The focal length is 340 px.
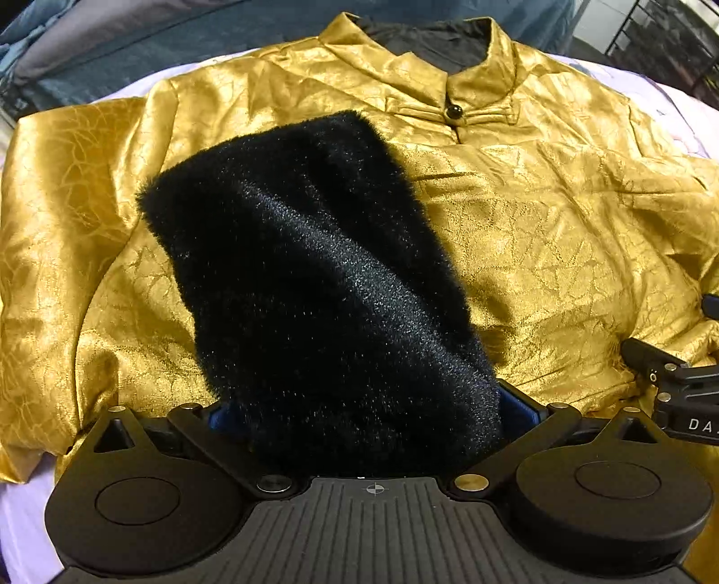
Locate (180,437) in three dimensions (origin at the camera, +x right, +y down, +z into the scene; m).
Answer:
(-0.053, 0.037, 0.077)

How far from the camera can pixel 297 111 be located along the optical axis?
0.153m

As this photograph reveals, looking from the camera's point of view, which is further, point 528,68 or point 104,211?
point 528,68

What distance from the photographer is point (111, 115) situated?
0.126 meters

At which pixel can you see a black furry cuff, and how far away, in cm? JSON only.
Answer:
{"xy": [315, 279], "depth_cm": 7.2}

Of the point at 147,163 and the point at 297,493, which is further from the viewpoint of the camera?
the point at 147,163

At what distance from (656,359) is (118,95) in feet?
1.397

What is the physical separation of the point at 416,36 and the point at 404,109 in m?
0.089

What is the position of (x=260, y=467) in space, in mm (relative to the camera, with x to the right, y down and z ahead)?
(-25, 37, 67)

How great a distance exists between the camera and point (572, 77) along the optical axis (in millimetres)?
169

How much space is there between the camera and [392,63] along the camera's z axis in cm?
15.9

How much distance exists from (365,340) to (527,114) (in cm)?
16.8

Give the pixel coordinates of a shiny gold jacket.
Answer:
[539,234]

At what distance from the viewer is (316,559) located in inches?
1.62

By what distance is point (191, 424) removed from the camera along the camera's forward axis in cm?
8.1

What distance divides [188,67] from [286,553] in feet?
1.090

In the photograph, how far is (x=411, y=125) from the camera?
15.0cm

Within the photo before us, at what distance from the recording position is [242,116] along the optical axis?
0.150 metres
